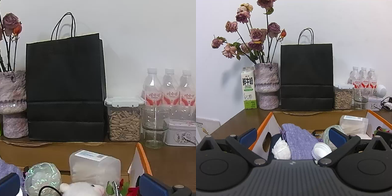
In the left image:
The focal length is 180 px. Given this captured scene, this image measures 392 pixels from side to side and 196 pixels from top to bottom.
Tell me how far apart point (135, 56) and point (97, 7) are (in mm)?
229

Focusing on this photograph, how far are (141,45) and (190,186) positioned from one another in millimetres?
479

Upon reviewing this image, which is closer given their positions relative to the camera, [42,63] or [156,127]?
[156,127]

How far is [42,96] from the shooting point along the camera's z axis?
0.573 meters

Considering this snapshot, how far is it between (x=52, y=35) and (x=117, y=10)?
0.253m

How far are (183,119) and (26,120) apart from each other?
54.8cm

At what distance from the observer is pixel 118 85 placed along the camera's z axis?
25.44 inches

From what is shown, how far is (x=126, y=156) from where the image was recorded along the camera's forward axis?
344mm

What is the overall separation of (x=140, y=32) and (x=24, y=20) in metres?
0.454

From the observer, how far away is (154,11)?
59.6 centimetres

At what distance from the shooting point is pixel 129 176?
32.3 centimetres

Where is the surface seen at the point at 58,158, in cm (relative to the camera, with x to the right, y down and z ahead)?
(-8.2, 12.5, 35.8)

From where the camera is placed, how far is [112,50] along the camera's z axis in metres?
0.635

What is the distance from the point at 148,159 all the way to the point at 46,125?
33.5 centimetres

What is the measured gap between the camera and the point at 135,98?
23.36 inches

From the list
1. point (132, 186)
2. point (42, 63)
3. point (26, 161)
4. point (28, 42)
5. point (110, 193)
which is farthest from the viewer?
point (28, 42)

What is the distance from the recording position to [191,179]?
31.3 centimetres

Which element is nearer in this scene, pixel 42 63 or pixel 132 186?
pixel 132 186

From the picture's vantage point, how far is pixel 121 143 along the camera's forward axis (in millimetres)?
341

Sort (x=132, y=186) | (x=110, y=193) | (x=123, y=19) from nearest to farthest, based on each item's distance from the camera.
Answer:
(x=110, y=193) → (x=132, y=186) → (x=123, y=19)

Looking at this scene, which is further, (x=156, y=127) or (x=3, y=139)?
(x=3, y=139)

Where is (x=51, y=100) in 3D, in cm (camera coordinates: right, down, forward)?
(-14.7, 0.8, 57.0)

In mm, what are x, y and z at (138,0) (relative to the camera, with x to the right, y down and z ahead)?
(155, -362, 598)
